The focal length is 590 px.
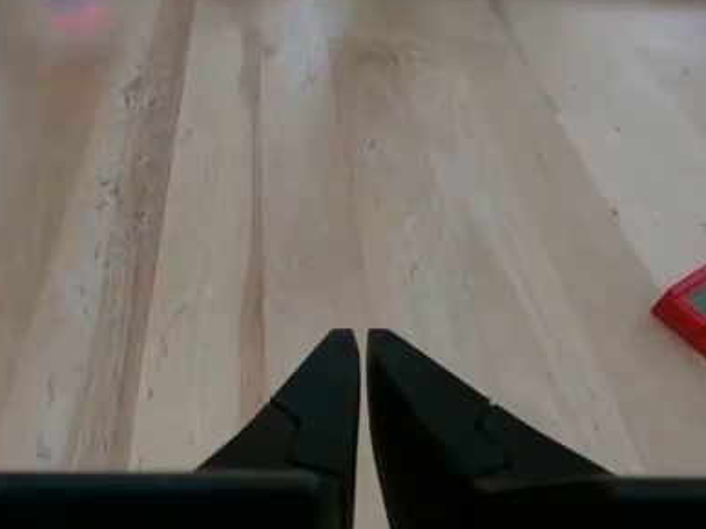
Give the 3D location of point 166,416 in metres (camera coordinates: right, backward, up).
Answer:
(-0.068, -0.212, -0.056)

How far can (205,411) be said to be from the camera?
0.216 m

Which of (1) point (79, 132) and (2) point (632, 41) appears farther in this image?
(2) point (632, 41)

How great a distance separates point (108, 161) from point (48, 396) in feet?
0.448

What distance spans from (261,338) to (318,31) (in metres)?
0.266

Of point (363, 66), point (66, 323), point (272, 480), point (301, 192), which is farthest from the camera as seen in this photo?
point (363, 66)

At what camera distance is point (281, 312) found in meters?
0.252

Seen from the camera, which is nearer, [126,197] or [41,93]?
[126,197]

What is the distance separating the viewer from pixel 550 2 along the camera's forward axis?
0.507 m

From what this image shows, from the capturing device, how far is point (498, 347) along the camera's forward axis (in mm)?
258

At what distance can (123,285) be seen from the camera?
24.7 centimetres

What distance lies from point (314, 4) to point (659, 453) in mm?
375

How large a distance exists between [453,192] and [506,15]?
235mm

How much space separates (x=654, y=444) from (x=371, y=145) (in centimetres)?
20.0

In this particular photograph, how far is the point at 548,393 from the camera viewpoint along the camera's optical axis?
24.7 cm

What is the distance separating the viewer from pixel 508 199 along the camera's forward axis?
0.324 m

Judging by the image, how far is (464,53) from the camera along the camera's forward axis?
42.7 centimetres

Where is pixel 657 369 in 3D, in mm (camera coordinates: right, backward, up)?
(129, -264, -45)

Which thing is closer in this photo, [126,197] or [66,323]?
[66,323]

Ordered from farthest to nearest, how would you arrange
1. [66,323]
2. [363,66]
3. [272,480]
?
[363,66] > [66,323] > [272,480]

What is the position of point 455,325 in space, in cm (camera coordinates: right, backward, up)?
(4.4, -26.3, -2.6)

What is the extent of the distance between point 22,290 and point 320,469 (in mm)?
224

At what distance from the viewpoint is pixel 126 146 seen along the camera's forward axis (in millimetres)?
307
